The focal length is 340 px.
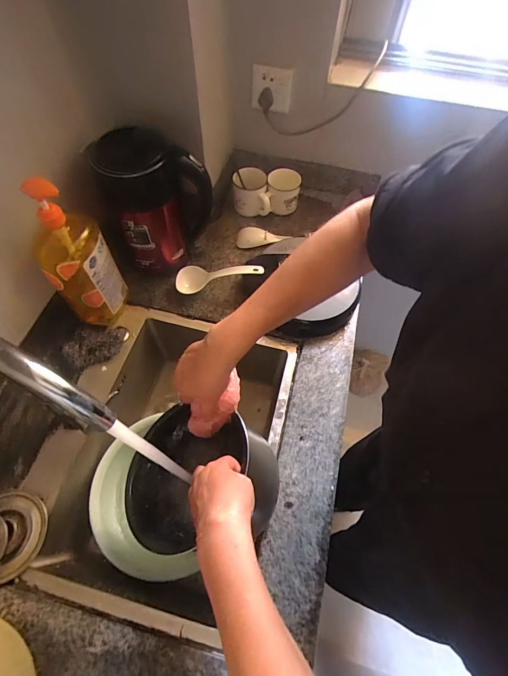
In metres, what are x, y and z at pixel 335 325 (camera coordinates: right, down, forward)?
(0.166, -0.025, 0.696)

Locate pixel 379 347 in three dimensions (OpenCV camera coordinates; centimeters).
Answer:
(56.3, 4.1, 154.0)

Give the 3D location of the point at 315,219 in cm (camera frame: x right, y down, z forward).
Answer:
(16.2, -31.3, 90.3)

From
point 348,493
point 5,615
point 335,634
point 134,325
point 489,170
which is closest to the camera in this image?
point 489,170

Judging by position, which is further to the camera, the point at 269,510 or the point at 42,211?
the point at 269,510

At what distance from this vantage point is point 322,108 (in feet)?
2.449

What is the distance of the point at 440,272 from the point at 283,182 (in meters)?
0.593

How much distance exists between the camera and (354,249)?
1.279ft

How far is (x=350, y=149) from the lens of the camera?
841 millimetres

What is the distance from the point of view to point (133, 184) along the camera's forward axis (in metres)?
0.653

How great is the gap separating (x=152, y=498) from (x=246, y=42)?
2.947ft

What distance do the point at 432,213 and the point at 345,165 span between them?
26.75 inches

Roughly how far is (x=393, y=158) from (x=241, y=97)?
41.4 cm

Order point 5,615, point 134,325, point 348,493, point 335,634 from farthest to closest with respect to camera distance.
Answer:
point 335,634 → point 348,493 → point 134,325 → point 5,615

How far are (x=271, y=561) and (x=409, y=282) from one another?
444mm

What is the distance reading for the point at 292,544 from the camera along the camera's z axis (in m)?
0.525

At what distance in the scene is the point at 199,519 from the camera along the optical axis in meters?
0.343

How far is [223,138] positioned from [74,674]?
122.8cm

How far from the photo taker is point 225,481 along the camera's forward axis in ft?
1.212

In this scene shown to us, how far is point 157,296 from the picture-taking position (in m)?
0.738

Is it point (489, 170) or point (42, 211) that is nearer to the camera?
point (489, 170)

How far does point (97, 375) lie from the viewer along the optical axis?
2.143ft

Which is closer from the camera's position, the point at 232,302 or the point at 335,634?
the point at 232,302
